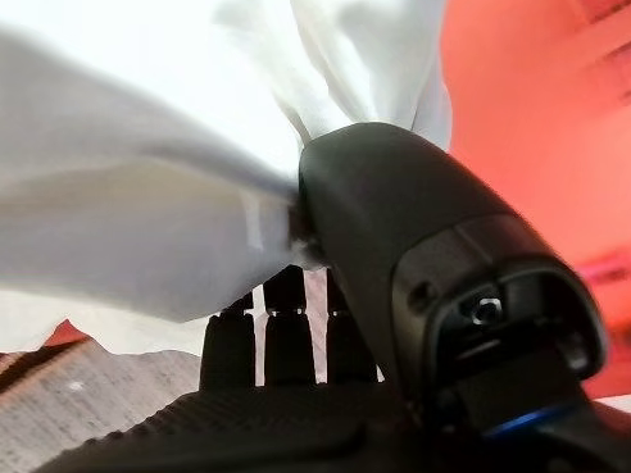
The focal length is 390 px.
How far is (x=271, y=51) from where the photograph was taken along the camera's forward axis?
0.317 feet

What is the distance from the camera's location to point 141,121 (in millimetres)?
83

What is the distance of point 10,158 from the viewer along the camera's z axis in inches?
3.15

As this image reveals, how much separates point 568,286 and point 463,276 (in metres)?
0.02

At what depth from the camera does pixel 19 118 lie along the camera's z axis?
0.262 feet

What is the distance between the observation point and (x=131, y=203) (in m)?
0.09

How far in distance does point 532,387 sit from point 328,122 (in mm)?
70

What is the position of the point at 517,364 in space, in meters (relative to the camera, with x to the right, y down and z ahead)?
(0.030, 0.019, 0.056)

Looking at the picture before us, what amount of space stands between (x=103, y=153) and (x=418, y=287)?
7.0 centimetres

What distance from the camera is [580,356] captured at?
0.06 meters

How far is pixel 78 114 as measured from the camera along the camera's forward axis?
0.08m

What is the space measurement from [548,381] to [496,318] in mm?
11

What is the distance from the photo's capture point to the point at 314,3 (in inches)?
3.77

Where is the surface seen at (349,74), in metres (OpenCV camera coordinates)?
(0.008, -0.040, 0.096)

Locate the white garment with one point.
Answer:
(85, 224)
